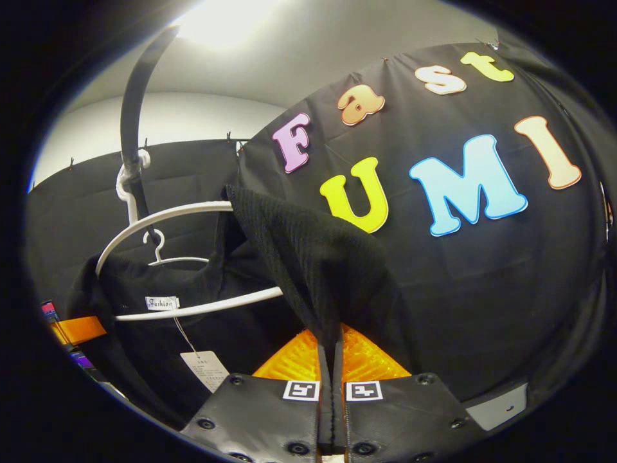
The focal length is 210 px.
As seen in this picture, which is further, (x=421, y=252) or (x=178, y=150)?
(x=178, y=150)

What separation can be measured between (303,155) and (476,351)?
1261 millimetres

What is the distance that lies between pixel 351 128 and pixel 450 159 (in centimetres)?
45.5

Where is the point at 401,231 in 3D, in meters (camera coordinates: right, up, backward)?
(0.327, 0.000, -0.675)

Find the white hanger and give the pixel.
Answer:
(175,210)

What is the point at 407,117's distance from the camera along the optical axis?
605 mm

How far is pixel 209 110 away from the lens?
7.011 ft

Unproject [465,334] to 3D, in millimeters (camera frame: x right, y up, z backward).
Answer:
(555, -424, -492)

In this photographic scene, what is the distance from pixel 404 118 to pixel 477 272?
68.3cm

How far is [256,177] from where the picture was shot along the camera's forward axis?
118.8 cm

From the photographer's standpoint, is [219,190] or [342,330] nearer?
[342,330]

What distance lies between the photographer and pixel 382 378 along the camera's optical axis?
6.5 cm

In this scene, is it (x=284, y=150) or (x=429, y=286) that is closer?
(x=429, y=286)

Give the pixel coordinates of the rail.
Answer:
(134, 116)

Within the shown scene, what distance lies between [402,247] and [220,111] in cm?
299.8

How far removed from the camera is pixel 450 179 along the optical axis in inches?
20.91

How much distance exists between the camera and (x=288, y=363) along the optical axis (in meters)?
0.084

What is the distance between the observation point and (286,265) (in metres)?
0.122

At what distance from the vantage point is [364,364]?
7.9 centimetres

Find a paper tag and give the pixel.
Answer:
[203,369]

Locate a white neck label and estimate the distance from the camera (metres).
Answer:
[162,303], 0.153 metres
